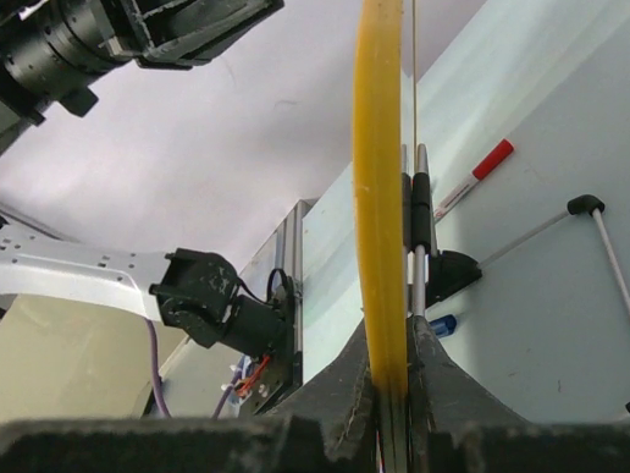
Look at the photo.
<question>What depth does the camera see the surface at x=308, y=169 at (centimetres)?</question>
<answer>That's 87.2 centimetres.</answer>
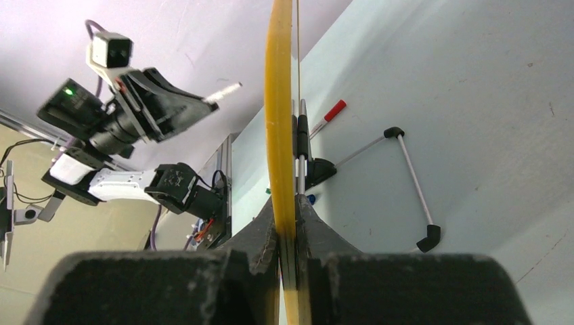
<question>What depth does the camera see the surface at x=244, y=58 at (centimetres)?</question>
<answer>That's 77.2 centimetres.</answer>
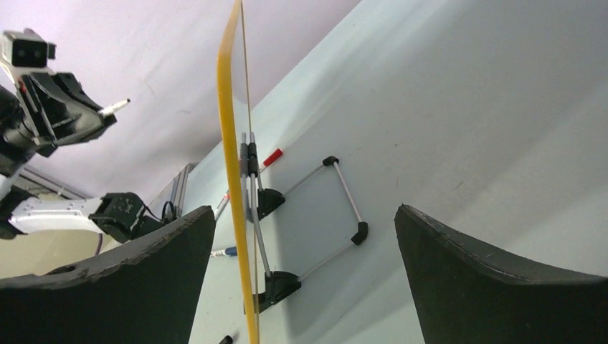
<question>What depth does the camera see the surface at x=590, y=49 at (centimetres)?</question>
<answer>That's 28.1 centimetres.</answer>
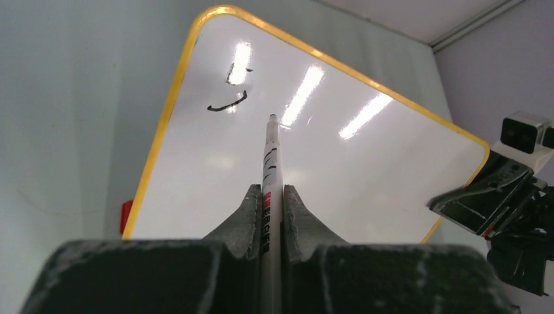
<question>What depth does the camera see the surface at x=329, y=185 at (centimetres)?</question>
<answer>That's 28.2 centimetres.</answer>
